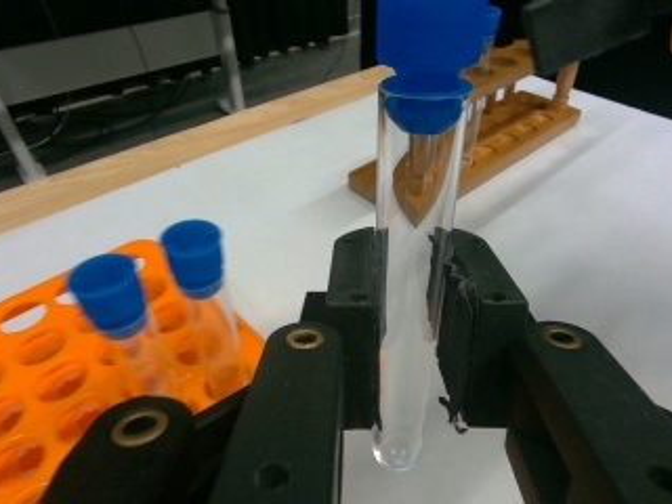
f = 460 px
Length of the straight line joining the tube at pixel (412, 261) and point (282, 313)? 19.8 centimetres
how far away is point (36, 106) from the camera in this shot 183.7 centimetres
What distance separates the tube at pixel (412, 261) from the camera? 7.0 centimetres
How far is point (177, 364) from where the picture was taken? 18.0 centimetres
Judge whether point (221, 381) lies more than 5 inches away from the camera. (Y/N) Y
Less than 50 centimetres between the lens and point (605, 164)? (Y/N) Y
